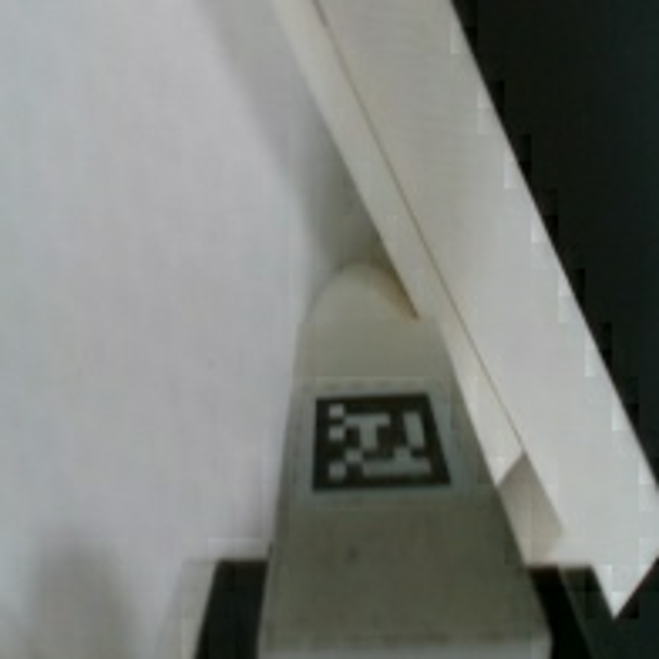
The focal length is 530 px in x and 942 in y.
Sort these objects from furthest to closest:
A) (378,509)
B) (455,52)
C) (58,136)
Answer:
(58,136), (455,52), (378,509)

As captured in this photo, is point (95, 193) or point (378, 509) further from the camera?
point (95, 193)

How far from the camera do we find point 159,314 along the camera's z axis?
0.467 ft

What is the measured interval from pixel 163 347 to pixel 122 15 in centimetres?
4.8

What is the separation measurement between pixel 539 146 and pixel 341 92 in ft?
0.20

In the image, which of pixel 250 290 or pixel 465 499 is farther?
pixel 250 290

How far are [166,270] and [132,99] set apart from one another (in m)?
0.03

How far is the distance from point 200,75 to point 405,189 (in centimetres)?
5.6

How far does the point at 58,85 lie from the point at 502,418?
0.12m

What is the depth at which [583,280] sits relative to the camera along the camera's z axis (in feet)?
0.47

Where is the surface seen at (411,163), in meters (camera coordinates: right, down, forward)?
(0.017, -0.020, 0.110)

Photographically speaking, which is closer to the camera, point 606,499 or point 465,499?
point 465,499

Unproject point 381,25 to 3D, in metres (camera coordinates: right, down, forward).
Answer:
(0.010, -0.034, 0.105)

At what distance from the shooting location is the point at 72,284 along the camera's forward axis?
14.1 cm

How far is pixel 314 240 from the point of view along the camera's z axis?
13.9cm

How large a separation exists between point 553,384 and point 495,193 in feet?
0.09

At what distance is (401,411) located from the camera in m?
0.09

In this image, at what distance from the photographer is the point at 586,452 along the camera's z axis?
0.12 metres

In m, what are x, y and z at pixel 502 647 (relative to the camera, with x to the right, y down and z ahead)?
(0.019, 0.019, 0.057)

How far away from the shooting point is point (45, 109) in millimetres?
134

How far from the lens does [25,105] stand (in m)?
0.13

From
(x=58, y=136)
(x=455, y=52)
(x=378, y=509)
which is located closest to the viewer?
(x=378, y=509)

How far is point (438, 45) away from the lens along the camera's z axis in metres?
0.11
